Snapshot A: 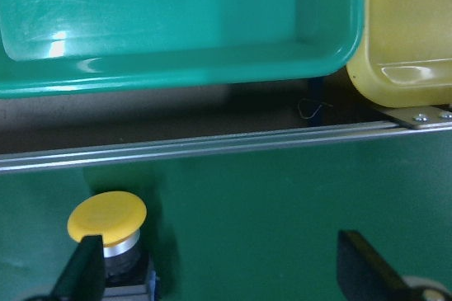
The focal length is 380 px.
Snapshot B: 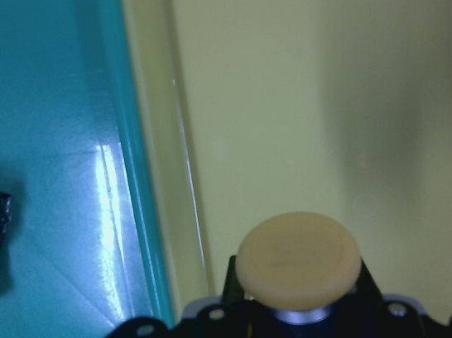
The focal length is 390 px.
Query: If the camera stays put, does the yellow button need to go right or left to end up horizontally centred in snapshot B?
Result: left
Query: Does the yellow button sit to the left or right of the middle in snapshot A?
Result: left
